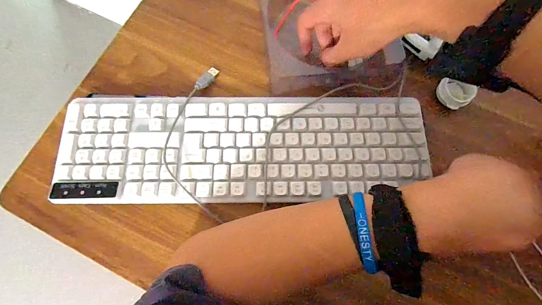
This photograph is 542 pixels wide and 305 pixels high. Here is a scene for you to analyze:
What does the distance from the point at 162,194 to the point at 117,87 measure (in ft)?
0.548

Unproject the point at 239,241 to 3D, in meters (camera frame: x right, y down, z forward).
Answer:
(-0.032, 0.092, 0.284)

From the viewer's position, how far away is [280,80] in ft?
1.149

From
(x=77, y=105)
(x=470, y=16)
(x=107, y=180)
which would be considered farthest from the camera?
(x=77, y=105)

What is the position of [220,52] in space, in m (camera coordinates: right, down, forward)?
(-0.069, -0.137, 0.379)

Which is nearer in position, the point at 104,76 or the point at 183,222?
the point at 183,222

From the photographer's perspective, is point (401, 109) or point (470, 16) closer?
point (470, 16)

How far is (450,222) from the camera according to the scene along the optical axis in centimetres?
18.7

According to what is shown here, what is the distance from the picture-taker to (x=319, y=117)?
0.327m

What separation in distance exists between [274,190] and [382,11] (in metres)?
0.204

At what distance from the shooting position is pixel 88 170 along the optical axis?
1.008ft

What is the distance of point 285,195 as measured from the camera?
0.303 metres

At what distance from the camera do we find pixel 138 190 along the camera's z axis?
0.300 metres

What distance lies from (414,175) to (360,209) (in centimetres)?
14.2

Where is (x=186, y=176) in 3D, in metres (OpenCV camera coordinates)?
(-0.092, 0.026, 0.303)

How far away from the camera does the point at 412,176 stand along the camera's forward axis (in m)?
0.308

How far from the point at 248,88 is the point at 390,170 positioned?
19.9cm

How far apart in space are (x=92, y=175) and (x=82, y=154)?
0.029 metres

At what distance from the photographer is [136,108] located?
328 mm

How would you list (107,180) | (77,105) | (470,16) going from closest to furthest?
(470,16)
(107,180)
(77,105)

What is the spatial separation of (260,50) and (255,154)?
0.150m

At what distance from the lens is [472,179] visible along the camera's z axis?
0.624 ft

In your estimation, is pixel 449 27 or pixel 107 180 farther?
pixel 107 180
